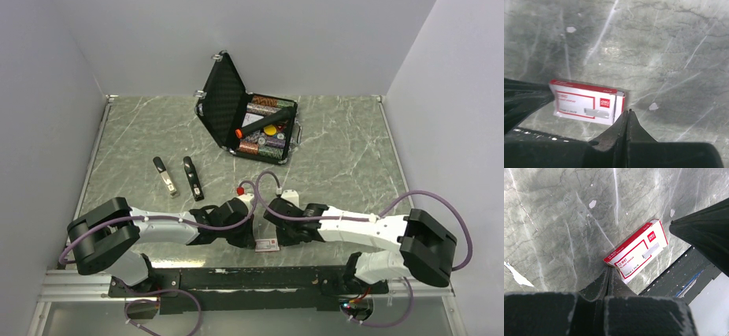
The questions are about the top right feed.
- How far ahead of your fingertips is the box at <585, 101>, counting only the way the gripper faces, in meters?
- 0.014 m
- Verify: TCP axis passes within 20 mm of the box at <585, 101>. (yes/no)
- No
